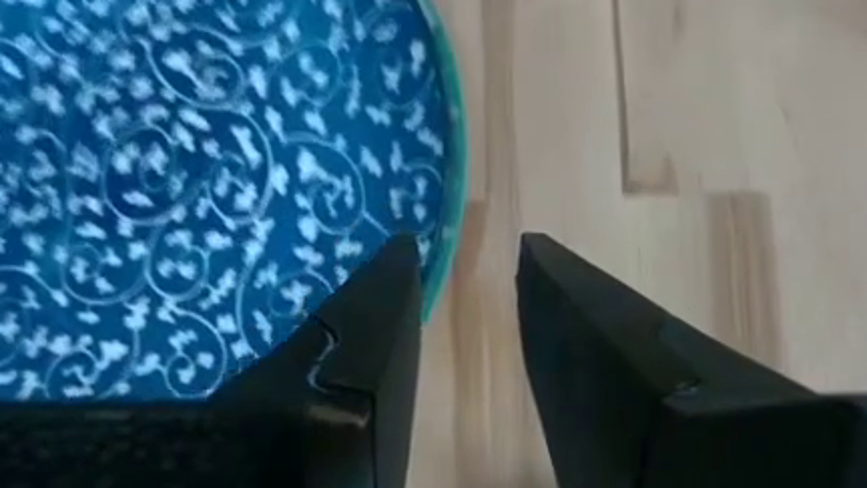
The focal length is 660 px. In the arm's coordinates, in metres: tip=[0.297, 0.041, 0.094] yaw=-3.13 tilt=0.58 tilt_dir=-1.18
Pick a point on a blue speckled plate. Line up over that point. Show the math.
Blue speckled plate: at (171, 125)
Going straight down, the gripper lands at: (537, 267)
Gap right in the image: about -0.119 m
Gap up in the image: about 0.047 m
Image right, in the arm's axes = (cos(yaw), sin(yaw)) = (cos(-3.13), sin(-3.13)) = (-1.000, -0.012)
Image up, in the arm's axes = (-sin(yaw), cos(yaw)) = (0.012, -1.000)
Move = gap right * image right + gap up * image up = -0.119 * (-1.000, -0.012) + 0.047 * (0.012, -1.000) = (0.120, -0.046) m
Target = tip + move = (0.297, 0.041) + (0.120, -0.046) = (0.417, -0.005) m
Length of the move = sqrt(0.120^2 + (-0.046)^2) = 0.129 m
Already lined up (within 0.02 m)? 0.129 >= 0.02, so no
